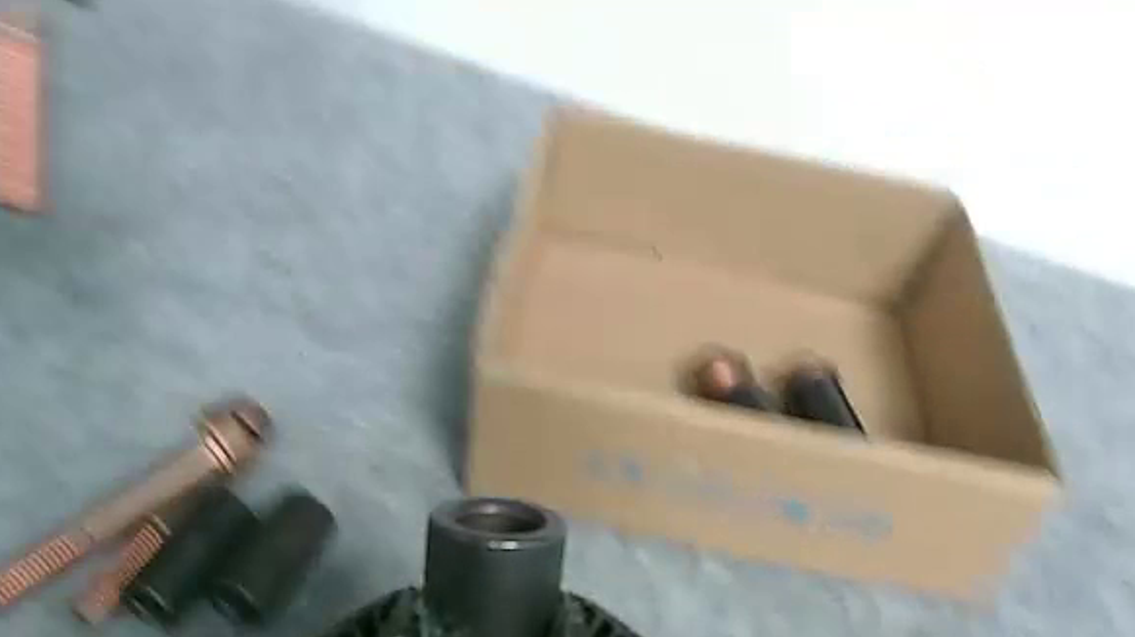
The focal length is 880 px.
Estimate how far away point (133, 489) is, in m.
0.230
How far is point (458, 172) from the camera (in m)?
0.385
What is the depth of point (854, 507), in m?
0.232
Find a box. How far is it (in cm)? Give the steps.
Pixel: (764, 497)
Edges: (481, 293), (1039, 418)
Size in the image = sqrt((1039 - 481)^2 + (418 - 293)^2) = 572 px
Physical size: about 15.5 cm
Depth = focal length * physical size / size in the image = 880 * 15.5 / 572 = 23.8 cm
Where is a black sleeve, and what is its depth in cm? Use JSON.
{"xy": [495, 569], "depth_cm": 11.7}
